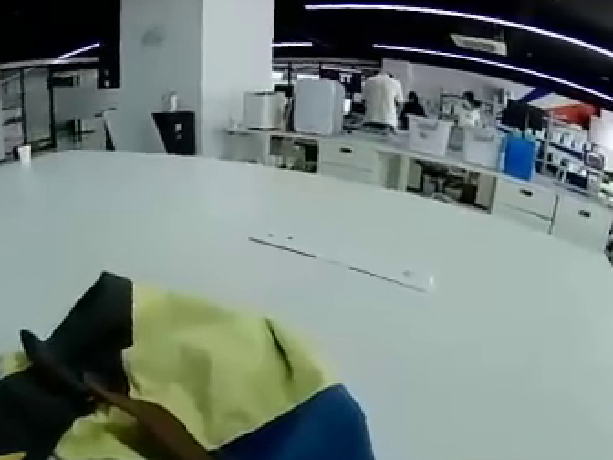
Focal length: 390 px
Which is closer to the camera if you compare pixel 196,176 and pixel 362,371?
pixel 362,371
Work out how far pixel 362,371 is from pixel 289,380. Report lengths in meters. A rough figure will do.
about 0.10 metres
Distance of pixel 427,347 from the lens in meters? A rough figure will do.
about 0.37 metres
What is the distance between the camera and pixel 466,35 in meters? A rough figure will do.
about 5.36 metres
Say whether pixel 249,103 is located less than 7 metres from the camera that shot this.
yes
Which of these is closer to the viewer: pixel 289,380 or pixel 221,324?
pixel 289,380
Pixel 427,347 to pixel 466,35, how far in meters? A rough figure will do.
about 6.53 metres
